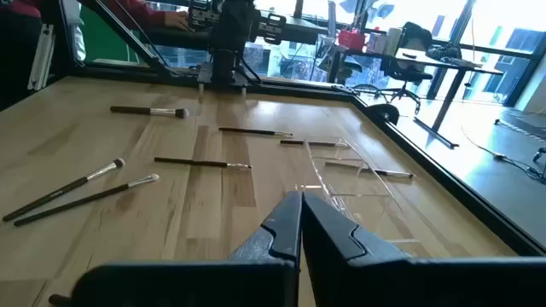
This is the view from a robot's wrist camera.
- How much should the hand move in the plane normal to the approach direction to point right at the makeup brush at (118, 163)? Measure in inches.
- left by 9.1 in, down by 3.5 in
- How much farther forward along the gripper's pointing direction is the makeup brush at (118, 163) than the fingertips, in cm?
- 25.2 cm
